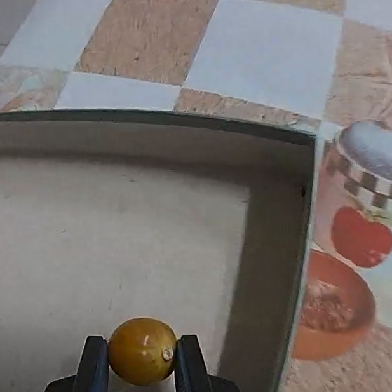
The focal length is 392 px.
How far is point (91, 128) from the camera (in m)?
0.156
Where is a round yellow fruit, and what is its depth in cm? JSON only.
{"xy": [141, 353], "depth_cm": 11.3}
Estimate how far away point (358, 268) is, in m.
0.132
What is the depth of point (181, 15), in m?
0.180
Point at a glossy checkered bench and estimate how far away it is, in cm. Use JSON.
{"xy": [167, 32], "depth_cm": 18.1}
